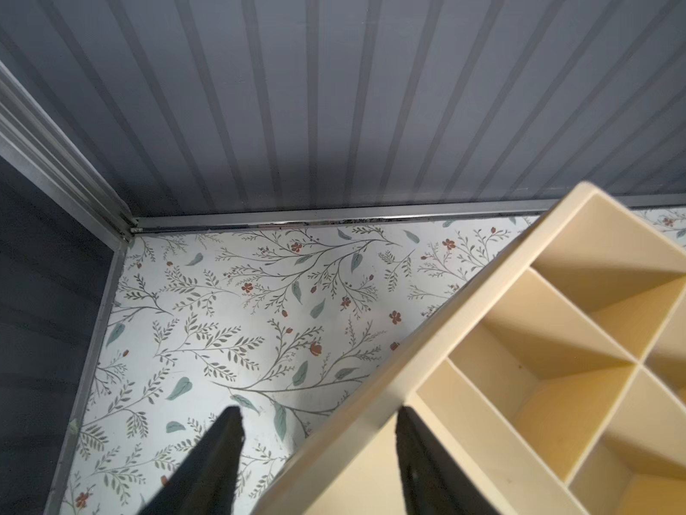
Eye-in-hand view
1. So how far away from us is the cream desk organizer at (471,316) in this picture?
Approx. 11 centimeters.
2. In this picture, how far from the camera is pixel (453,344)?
Approx. 10 centimeters.
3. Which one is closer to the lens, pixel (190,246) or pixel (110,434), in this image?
Pixel (110,434).
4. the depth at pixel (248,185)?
Approx. 43 centimeters.
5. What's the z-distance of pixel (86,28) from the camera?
Approx. 24 centimeters.
